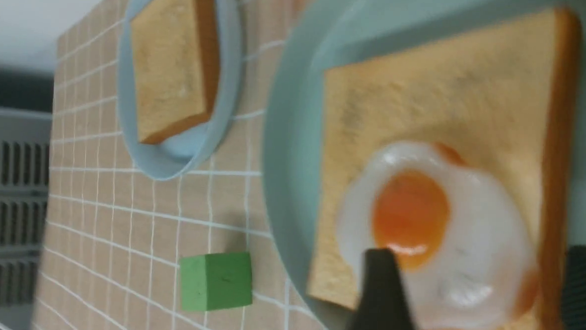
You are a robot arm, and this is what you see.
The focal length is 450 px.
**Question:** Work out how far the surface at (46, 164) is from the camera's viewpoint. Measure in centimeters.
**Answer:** 87.6

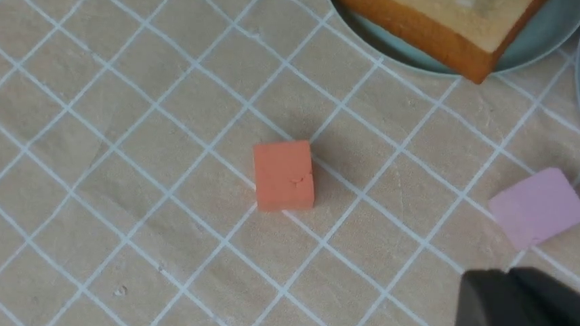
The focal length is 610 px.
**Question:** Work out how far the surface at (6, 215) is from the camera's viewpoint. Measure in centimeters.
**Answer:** 39.3

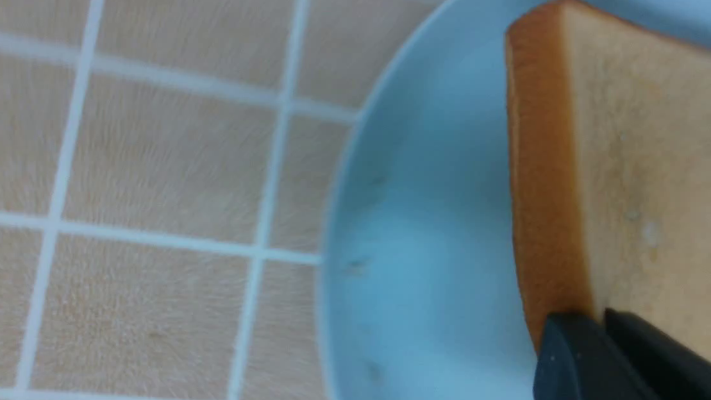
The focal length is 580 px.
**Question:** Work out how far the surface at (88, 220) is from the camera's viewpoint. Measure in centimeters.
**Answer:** 14.3

